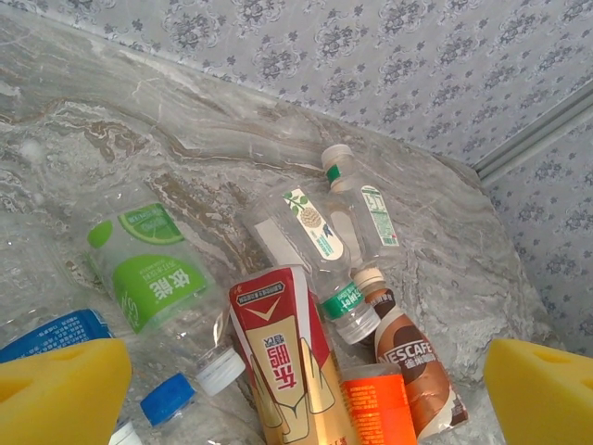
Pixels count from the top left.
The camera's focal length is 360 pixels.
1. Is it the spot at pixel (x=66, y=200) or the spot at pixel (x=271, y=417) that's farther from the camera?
spot at pixel (x=66, y=200)
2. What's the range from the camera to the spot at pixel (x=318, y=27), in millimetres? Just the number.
459
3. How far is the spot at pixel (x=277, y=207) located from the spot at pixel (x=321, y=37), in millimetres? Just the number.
268
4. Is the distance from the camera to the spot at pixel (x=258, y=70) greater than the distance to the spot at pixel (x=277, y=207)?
Yes.
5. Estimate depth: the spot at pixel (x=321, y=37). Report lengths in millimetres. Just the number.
473
